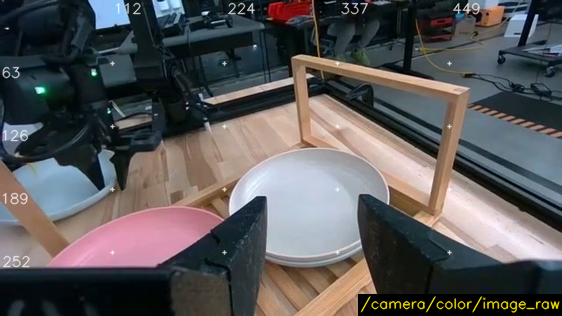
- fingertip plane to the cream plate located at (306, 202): 0.25 m
